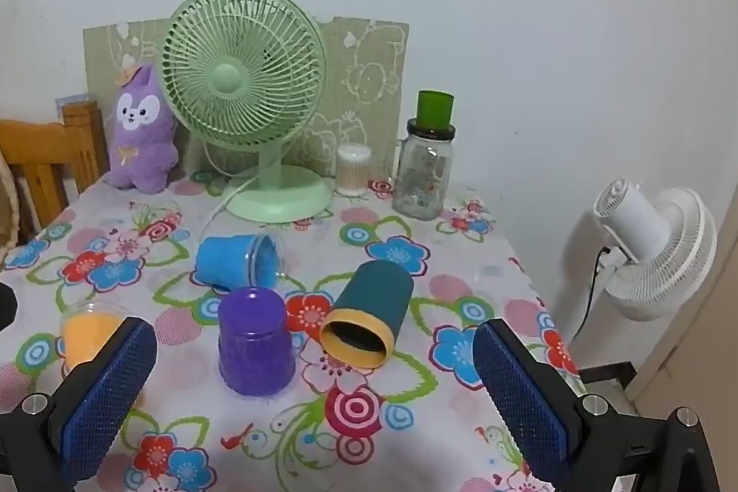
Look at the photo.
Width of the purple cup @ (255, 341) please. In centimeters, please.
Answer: 5.5
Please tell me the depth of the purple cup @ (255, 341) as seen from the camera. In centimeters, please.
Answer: 26.3
